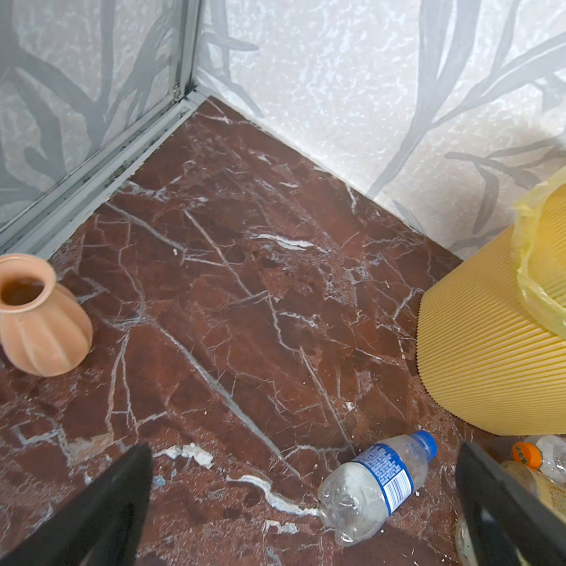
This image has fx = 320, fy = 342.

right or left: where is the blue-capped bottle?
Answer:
right
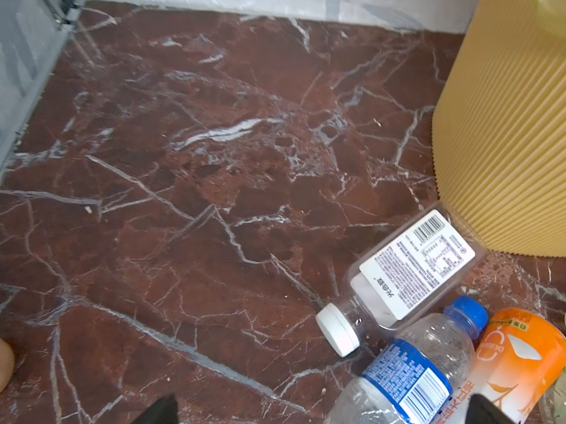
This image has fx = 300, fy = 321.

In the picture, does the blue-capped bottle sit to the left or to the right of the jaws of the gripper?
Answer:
right
